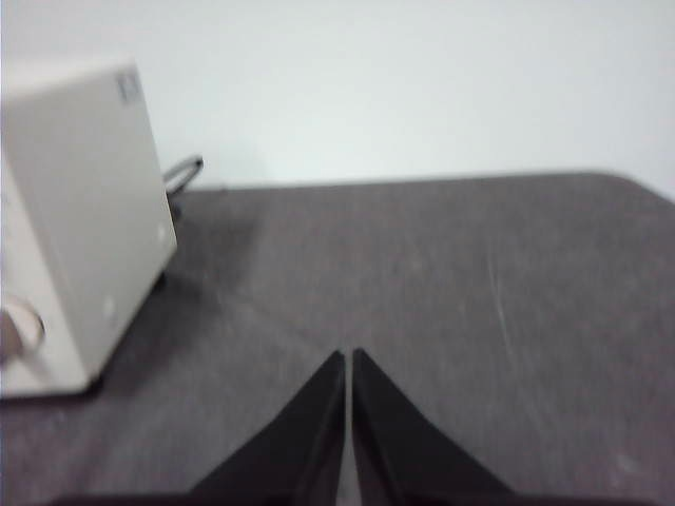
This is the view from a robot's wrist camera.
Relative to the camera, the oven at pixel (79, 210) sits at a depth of 283 millimeters.
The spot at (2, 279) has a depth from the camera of 242 millimeters.
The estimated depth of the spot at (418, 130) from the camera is 682 millimeters.
